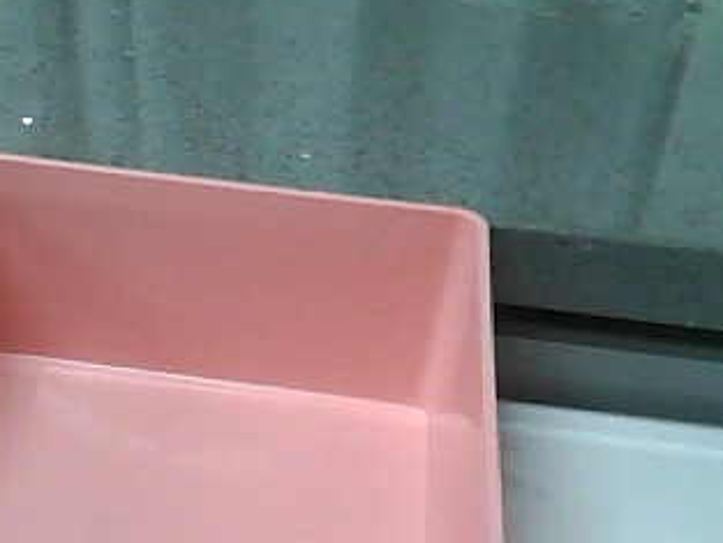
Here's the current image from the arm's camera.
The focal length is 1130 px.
Work out whether point (26, 109) or point (137, 58) is the more distant one.
point (137, 58)
camera to point (349, 481) distance pls
0.481 m
How long would a straight line from point (26, 109) to point (349, 481) be?
0.249 m
Let me know the depth of point (647, 410).
0.561 m
What's the distance from my viewpoint to point (276, 105)?
0.609 m
